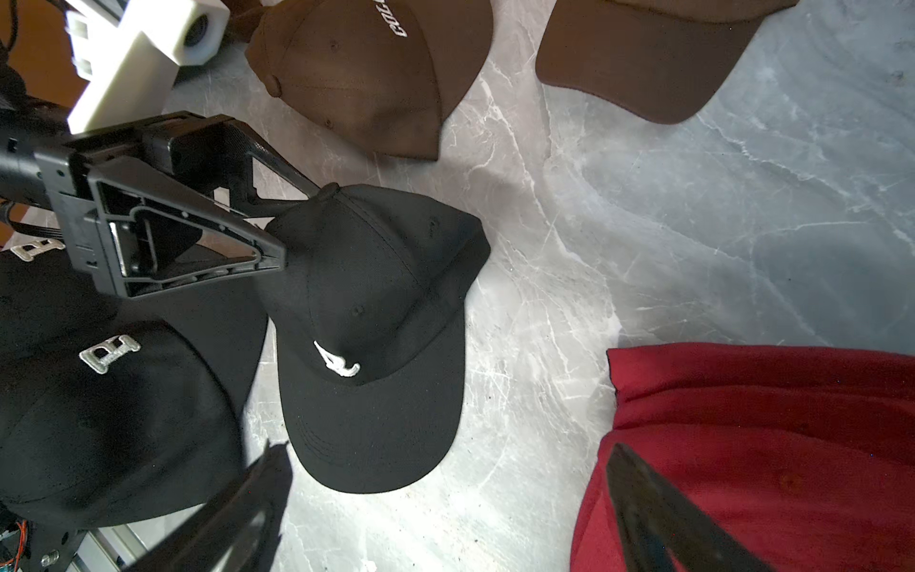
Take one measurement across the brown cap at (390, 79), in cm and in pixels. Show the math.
Physical span: about 19.5 cm
Edge pixels: (260, 79), (473, 79)
Span in the image = 473 - 260 = 213 px
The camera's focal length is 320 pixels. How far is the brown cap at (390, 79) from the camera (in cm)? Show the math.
Distance = focal length * physical span / span in the image = 320 * 19.5 / 213 = 29.3 cm
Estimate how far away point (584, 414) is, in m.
0.244
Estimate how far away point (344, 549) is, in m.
0.263
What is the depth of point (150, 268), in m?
0.166
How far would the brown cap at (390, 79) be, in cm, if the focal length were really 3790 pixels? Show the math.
Distance = focal length * physical span / span in the image = 3790 * 19.5 / 213 = 347.0 cm
